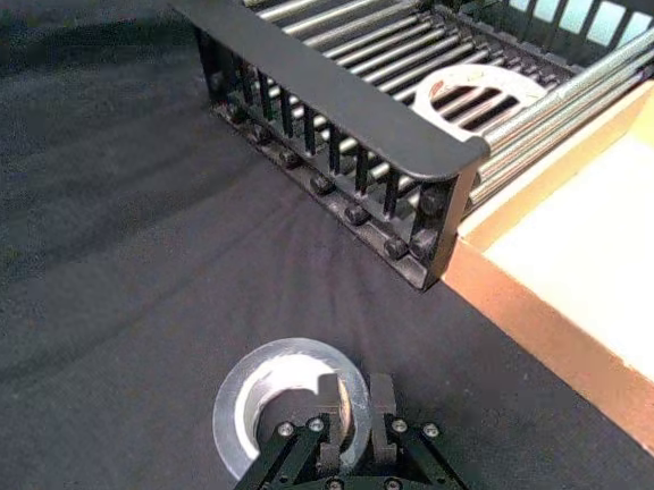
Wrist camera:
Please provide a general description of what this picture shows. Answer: A robotic gripper is positioned over a roll of tape on a dark cloth, with a black rack of metal rods holding a white ring and a shallow tan box nearby.
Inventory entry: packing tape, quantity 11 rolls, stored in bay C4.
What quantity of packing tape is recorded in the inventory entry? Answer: 11 rolls
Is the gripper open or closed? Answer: Slightly open
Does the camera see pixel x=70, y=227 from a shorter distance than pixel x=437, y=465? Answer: no
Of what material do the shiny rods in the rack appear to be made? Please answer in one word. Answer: Metal
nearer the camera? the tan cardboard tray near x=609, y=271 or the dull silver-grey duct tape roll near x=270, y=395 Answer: dull silver-grey duct tape roll
